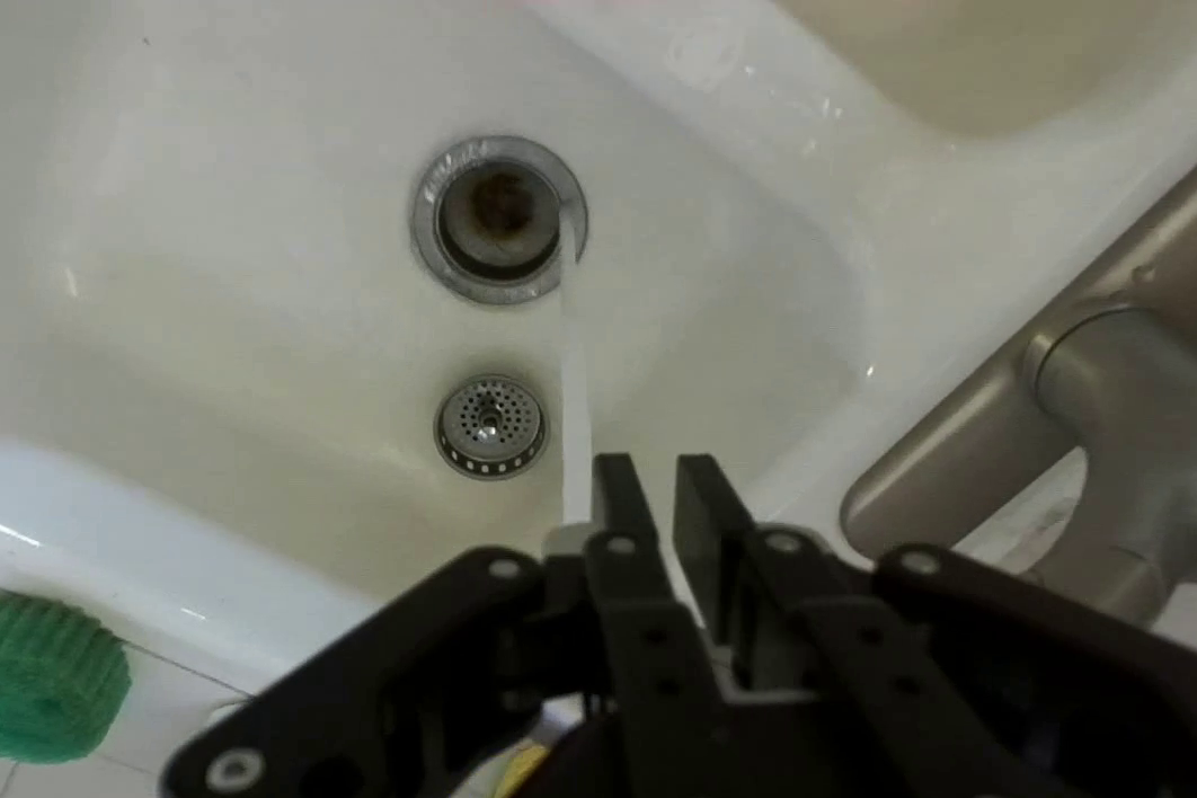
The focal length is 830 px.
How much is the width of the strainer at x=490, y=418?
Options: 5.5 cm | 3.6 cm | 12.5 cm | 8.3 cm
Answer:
8.3 cm
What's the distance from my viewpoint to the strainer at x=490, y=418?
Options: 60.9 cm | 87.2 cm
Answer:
60.9 cm
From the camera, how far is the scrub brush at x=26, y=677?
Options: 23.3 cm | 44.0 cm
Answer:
44.0 cm
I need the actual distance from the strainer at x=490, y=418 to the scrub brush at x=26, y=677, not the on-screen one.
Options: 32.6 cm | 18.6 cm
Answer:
32.6 cm
